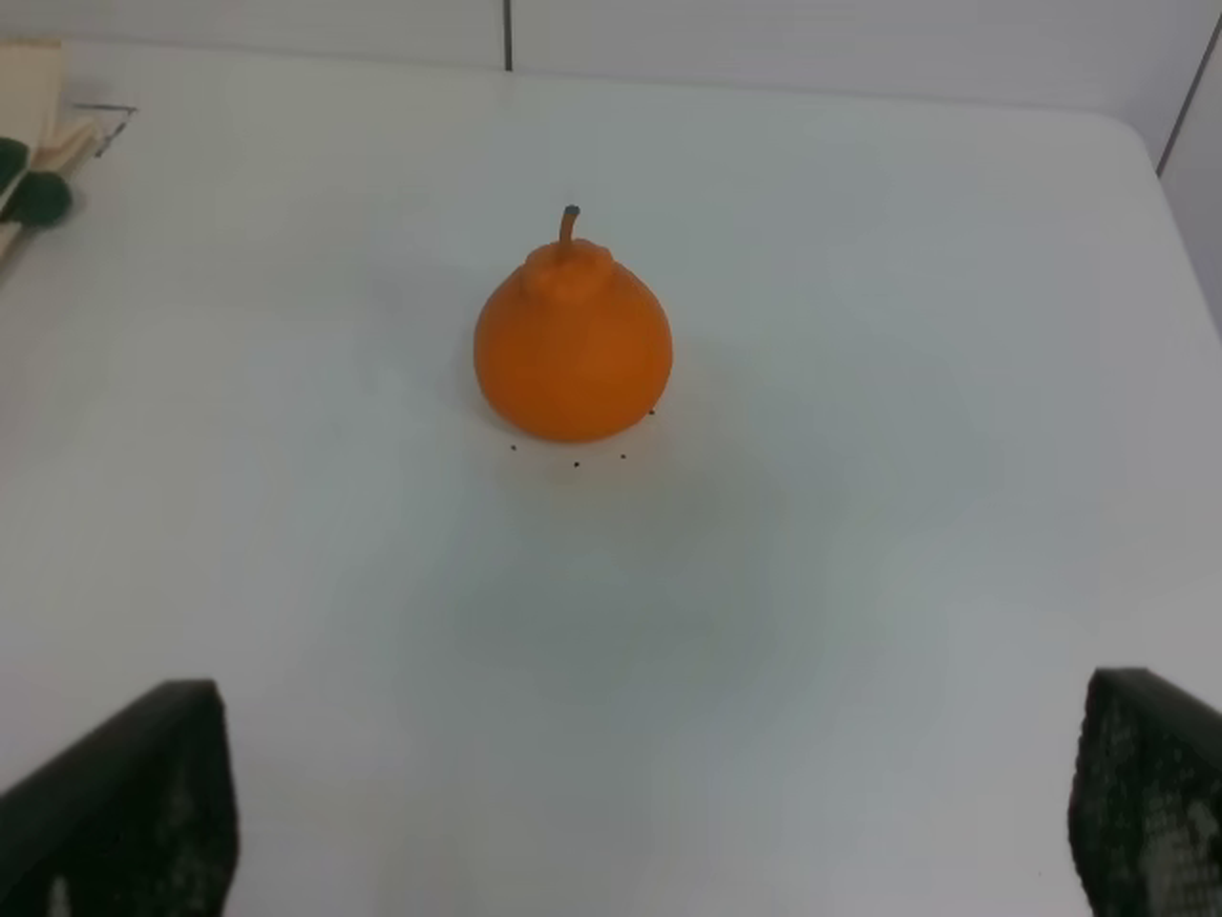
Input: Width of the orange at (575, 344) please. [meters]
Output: 0.083
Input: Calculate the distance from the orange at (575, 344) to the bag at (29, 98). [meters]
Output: 0.356
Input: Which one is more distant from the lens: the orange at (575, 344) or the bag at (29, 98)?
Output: bag
